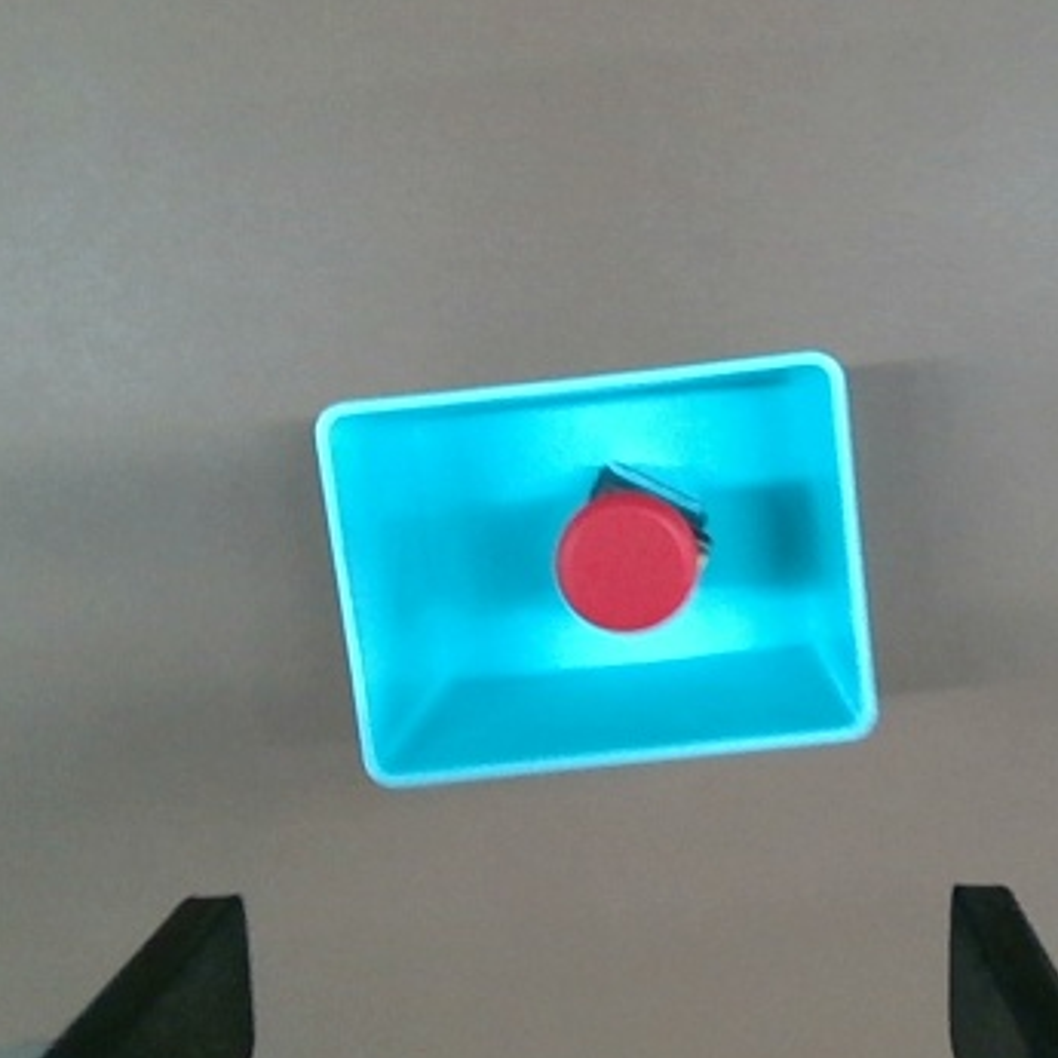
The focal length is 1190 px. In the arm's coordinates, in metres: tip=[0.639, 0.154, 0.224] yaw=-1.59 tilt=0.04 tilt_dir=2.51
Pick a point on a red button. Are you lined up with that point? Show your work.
Red button: pixel (627, 556)
Going straight down, the gripper lands at: (658, 622)
Error right in the picture ≈ -0.008 m
Error up in the picture ≈ 0.019 m
Picture right, in the arm's axes = (cos(yaw), sin(yaw)) = (cos(-1.59), sin(-1.59)) = (-0.019, -1.000)
Picture up, in the arm's axes = (-sin(yaw), cos(yaw)) = (1.000, -0.019)
Move = error right * picture right + error up * picture up = -0.008 * (-0.019, -1.000) + 0.019 * (1.000, -0.019) = (0.019, 0.008) m
Goal = tip + move = (0.639, 0.154) + (0.019, 0.008) = (0.658, 0.162) m
Length of the move = sqrt(0.019^2 + 0.008^2) = 0.021 m
Lined up (within 0.02 m)? 0.021 >= 0.02, so no
